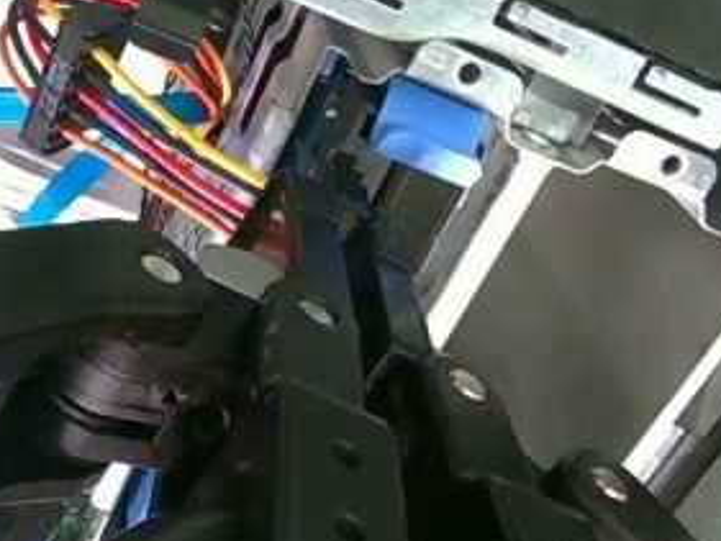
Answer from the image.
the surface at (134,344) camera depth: 10 cm
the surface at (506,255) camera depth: 30 cm
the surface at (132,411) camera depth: 11 cm
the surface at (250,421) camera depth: 10 cm
